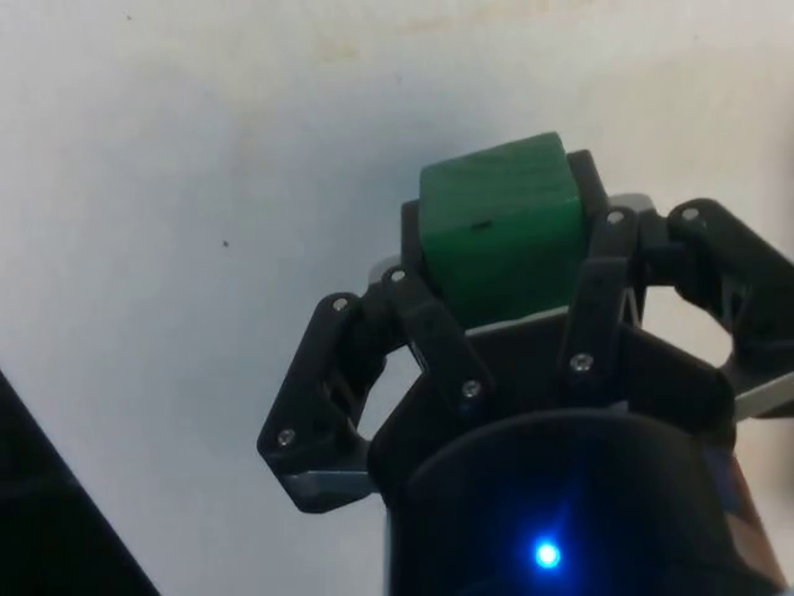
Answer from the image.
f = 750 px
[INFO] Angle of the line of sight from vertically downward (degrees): 36°
